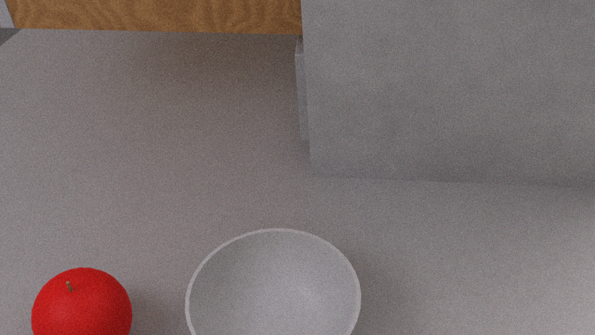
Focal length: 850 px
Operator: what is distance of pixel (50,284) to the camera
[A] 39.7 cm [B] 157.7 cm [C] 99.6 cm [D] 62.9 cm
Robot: D
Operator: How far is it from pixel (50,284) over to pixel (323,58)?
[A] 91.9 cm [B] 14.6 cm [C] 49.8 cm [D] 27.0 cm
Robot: D
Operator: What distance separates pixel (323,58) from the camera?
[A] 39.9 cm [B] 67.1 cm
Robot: B
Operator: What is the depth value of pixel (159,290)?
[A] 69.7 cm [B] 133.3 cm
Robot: A
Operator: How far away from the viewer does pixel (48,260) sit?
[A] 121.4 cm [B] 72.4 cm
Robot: B
